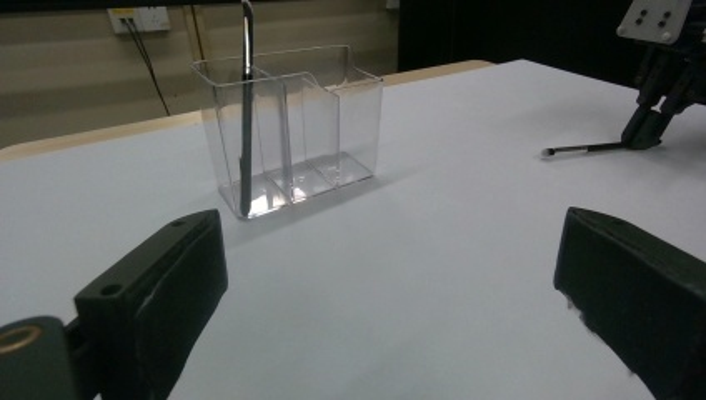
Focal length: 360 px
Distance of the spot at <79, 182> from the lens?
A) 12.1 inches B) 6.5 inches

A

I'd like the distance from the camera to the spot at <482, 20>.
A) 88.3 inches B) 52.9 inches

B

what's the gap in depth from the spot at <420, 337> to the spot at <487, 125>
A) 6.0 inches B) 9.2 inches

B

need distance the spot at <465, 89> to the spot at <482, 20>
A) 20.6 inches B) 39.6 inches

B

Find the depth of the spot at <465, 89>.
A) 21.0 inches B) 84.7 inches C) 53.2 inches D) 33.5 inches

A

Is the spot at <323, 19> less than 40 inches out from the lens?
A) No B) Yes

A

